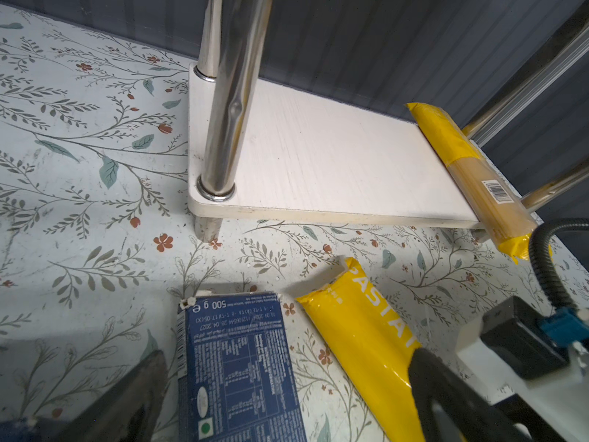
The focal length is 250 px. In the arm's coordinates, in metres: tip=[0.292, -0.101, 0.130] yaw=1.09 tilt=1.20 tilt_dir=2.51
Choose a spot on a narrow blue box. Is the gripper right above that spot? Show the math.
Narrow blue box: pixel (241, 368)
Going straight down, the gripper lands at: (240, 393)
Offset right in the picture ≈ -0.002 m
Offset up in the picture ≈ 0.012 m
Picture right, in the arm's axes = (cos(yaw), sin(yaw)) = (cos(1.09), sin(1.09)) = (0.462, 0.887)
Picture up, in the arm's axes = (-sin(yaw), cos(yaw)) = (-0.887, 0.462)
Move = offset right · picture right + offset up · picture up = -0.002 · (0.462, 0.887) + 0.012 · (-0.887, 0.462) = (-0.012, 0.004) m
New position = tip + move = (0.292, -0.101) + (-0.012, 0.004) = (0.280, -0.097) m
Length of the move = √((-0.012)² + 0.004²) = 0.013 m
Lined up (within 0.02 m)? 0.013 < 0.02, so yes
